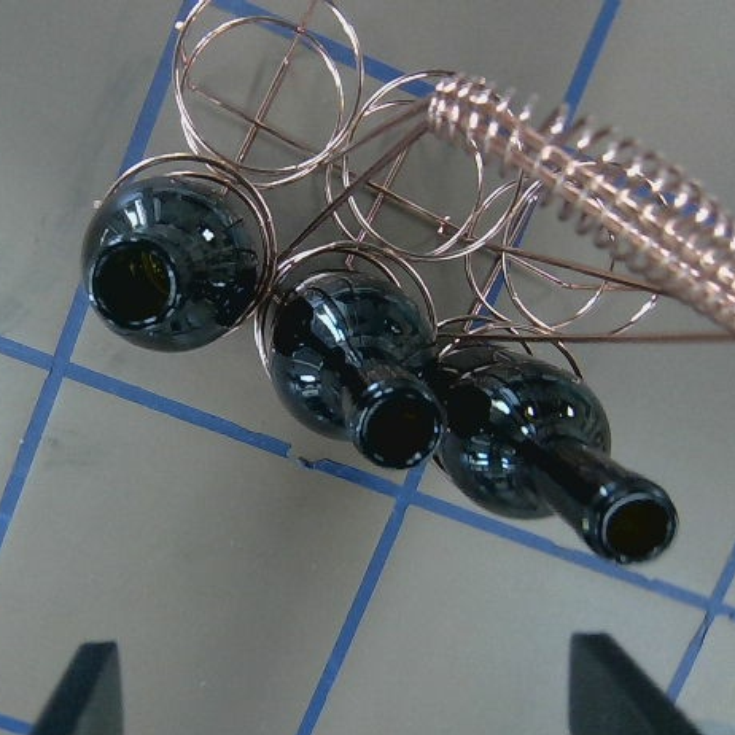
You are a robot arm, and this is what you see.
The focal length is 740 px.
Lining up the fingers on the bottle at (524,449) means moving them 8.3 cm to the right and 1.9 cm up.
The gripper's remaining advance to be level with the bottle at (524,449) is 13.5 cm.
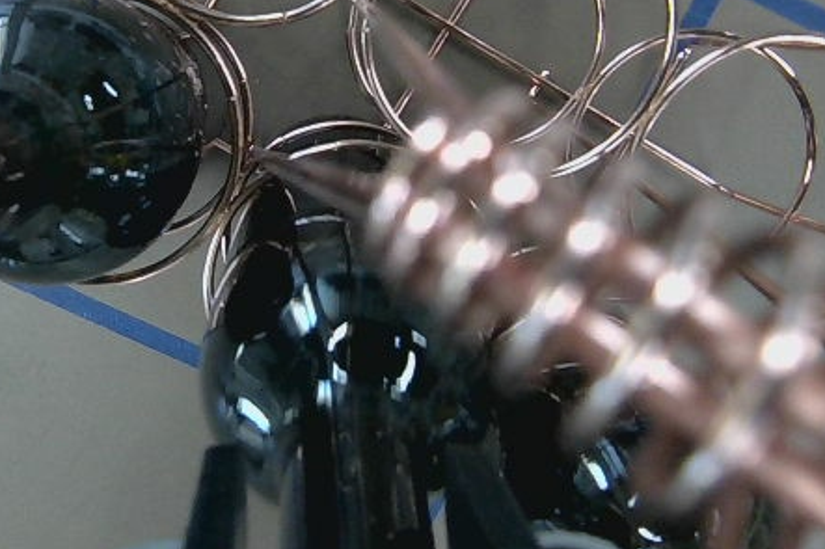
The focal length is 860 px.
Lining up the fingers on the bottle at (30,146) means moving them 5.6 cm to the left and 6.5 cm up.
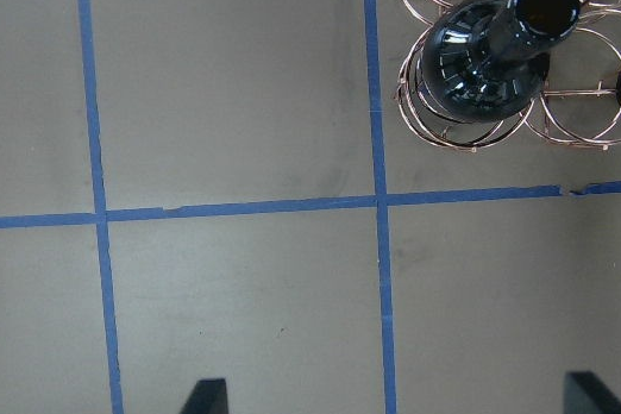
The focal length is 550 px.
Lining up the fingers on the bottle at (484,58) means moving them 5.4 cm to the right and 11.0 cm up.
